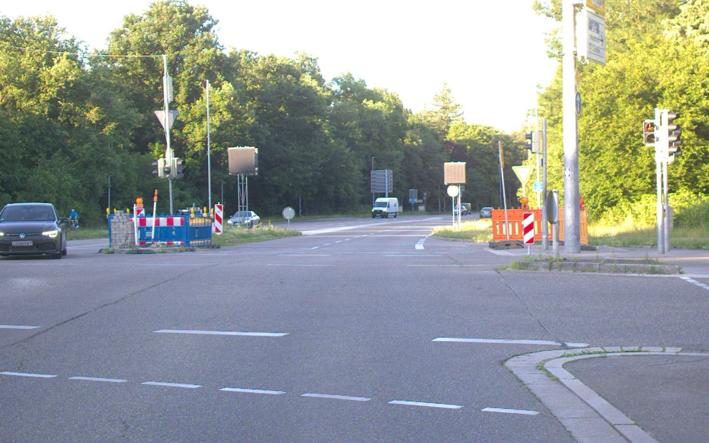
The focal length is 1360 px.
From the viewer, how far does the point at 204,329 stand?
14.7 meters

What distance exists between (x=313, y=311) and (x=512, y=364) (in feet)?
16.8

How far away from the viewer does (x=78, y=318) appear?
16.2 metres

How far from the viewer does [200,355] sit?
1238 centimetres

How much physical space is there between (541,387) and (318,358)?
8.01ft

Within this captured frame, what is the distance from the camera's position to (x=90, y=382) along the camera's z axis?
35.4 feet

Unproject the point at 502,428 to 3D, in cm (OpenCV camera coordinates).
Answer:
(94, 130, 861)

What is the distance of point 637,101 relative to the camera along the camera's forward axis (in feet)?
198

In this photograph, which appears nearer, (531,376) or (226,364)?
(531,376)

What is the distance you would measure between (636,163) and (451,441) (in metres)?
52.8

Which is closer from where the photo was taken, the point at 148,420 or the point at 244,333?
the point at 148,420

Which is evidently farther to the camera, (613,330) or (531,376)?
(613,330)

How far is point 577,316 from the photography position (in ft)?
51.1

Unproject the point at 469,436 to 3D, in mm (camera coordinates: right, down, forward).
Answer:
(716, 1321, 8450)

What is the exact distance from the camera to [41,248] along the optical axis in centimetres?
3435

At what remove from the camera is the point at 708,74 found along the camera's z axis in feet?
202

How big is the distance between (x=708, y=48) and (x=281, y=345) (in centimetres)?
5268

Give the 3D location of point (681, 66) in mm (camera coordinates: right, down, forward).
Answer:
(14937, -7038, 62116)

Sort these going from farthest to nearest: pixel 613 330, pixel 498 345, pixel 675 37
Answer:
pixel 675 37 > pixel 613 330 > pixel 498 345

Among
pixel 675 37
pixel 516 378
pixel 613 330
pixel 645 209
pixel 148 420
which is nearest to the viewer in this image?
pixel 148 420

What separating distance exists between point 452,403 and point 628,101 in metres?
54.2

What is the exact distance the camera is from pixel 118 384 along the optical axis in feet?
34.7

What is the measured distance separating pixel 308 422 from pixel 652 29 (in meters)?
71.8
